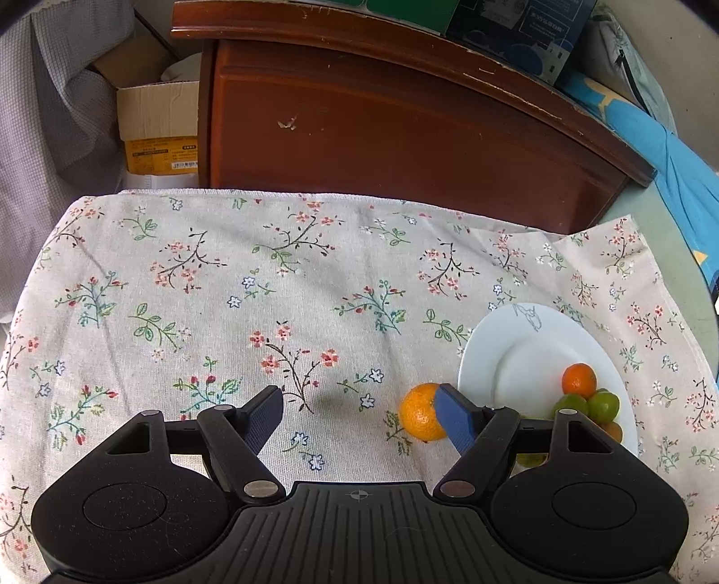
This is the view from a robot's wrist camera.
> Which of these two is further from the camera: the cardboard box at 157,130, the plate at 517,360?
the cardboard box
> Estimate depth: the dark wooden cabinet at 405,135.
24.3 cm
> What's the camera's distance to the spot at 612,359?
27.7 cm
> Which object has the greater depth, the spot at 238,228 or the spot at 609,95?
the spot at 609,95
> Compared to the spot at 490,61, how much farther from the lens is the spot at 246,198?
8.5 cm
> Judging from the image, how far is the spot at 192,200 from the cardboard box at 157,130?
17.0 cm
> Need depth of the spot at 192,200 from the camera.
23.7 cm
